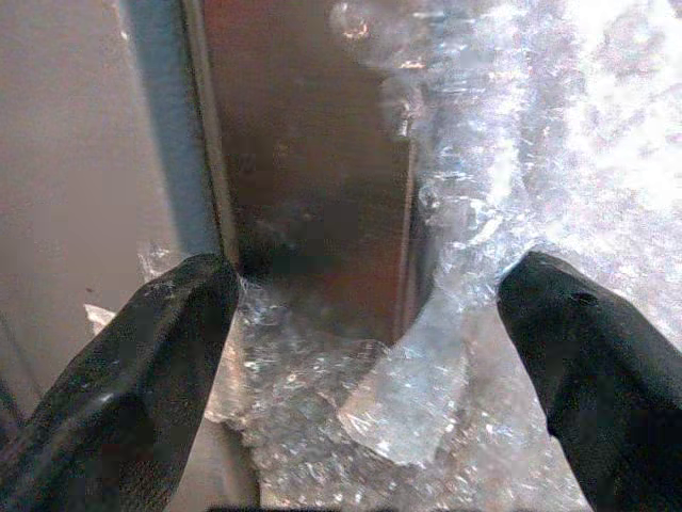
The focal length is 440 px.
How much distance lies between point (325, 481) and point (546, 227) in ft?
0.32

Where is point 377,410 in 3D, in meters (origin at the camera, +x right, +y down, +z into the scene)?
(0.009, 0.039, 0.109)

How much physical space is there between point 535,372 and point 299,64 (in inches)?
2.90

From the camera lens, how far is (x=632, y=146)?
9.3cm

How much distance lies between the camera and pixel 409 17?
70 millimetres

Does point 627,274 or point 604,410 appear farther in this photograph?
point 627,274

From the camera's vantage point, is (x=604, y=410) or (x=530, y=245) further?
(x=530, y=245)

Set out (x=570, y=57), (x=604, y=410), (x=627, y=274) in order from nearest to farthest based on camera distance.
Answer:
(x=604, y=410) < (x=570, y=57) < (x=627, y=274)

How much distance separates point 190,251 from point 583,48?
97 millimetres

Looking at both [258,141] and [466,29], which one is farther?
[258,141]

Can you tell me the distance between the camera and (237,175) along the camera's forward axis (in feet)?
0.32

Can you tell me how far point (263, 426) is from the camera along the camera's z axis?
0.13m

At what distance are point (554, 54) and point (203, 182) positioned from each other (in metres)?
0.08

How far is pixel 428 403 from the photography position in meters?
0.11

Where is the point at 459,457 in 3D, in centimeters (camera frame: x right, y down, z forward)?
(3.2, 5.7, 12.1)

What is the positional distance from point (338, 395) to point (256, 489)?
0.211 ft

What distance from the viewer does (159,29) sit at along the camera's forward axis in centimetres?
8.6

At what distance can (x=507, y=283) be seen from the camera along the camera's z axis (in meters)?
0.09

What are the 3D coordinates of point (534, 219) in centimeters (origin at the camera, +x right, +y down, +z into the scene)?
(4.2, -0.7, 9.6)

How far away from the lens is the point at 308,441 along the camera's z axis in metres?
0.12

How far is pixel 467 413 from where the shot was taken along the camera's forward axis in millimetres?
115

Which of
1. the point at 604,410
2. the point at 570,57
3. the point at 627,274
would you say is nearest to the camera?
the point at 604,410

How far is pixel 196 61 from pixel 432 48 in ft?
0.16
